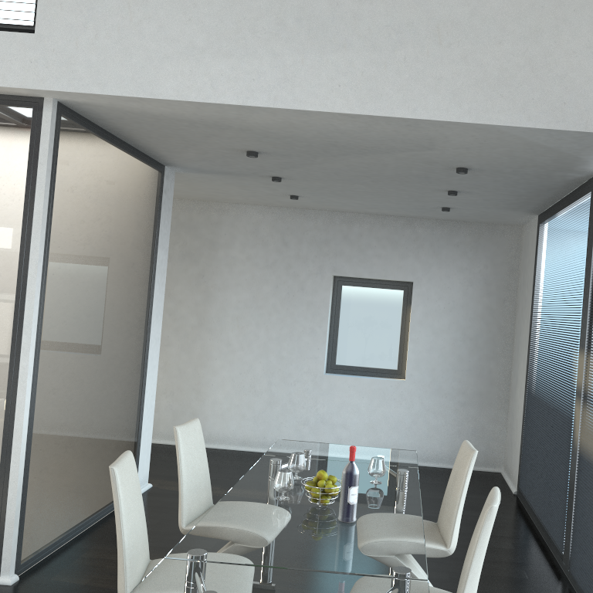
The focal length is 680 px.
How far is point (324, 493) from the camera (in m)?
3.142
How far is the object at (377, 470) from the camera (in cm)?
369.9
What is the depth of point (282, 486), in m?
3.210
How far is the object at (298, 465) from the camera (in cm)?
365.8
